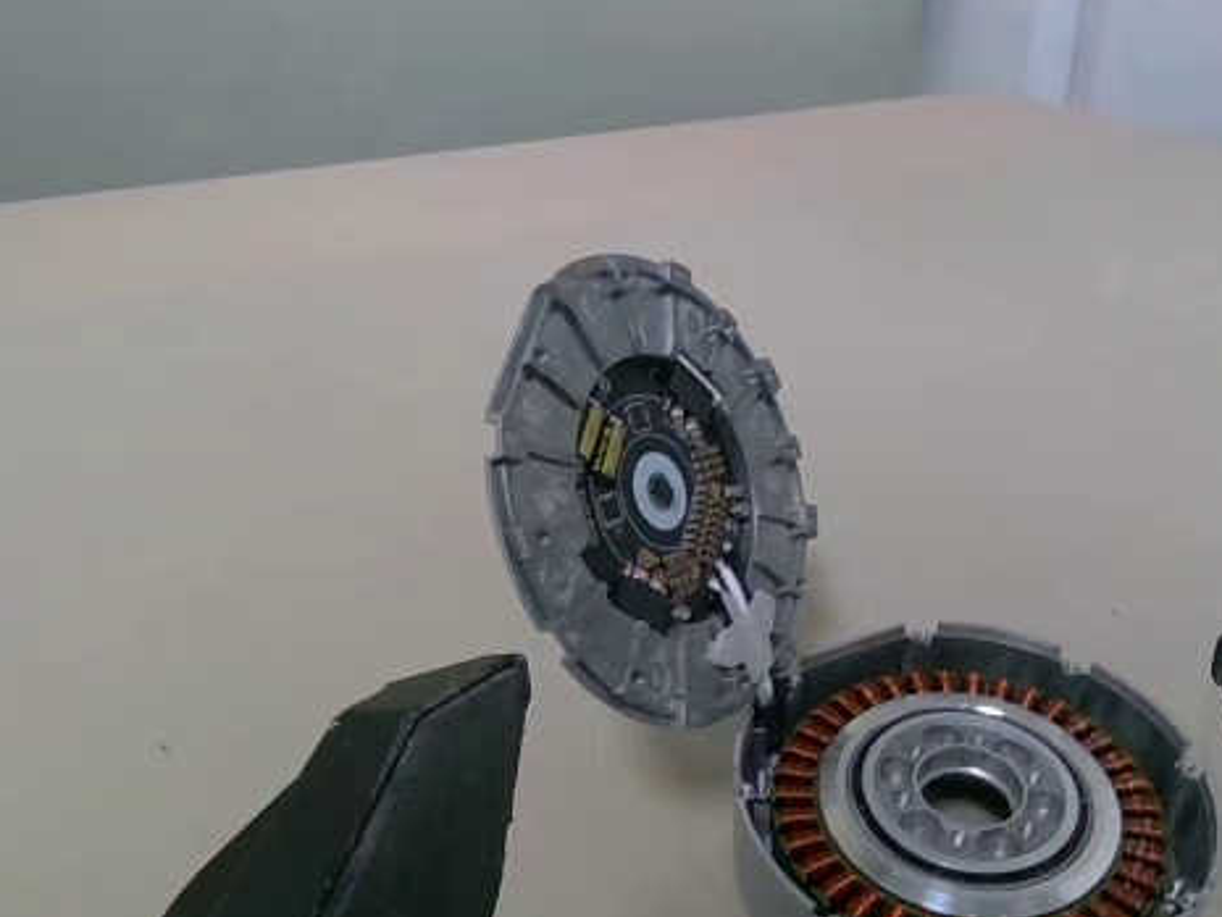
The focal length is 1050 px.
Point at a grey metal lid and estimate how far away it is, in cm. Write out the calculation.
Pixel: (653, 516)
Endpoints: (578, 264), (718, 718)
Span in the image = √((718 − 578)² + (718 − 264)²) = 475 px
Physical span ≈ 8.5 cm
Depth = focal length × physical span ÷ span in the image = 1050 × 8.5 ÷ 475 = 18.8 cm
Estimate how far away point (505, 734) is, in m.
0.10
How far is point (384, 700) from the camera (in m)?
0.08
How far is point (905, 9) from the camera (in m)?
1.02
